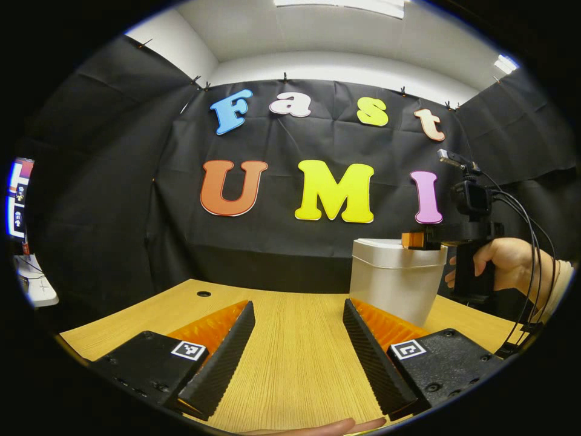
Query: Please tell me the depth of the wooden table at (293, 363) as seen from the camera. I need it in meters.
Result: roughly 0.273 meters
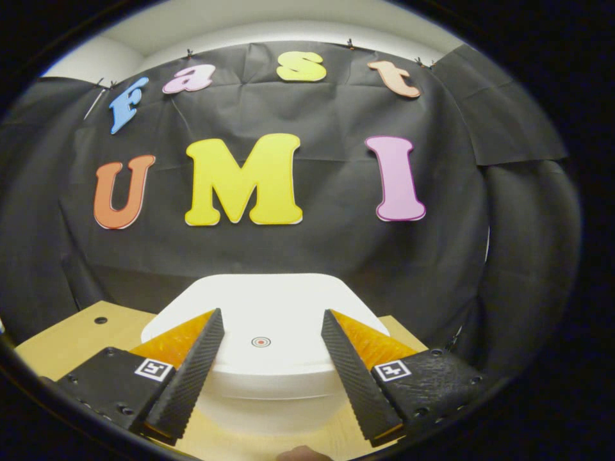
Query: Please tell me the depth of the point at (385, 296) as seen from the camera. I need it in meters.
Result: roughly 0.612 meters
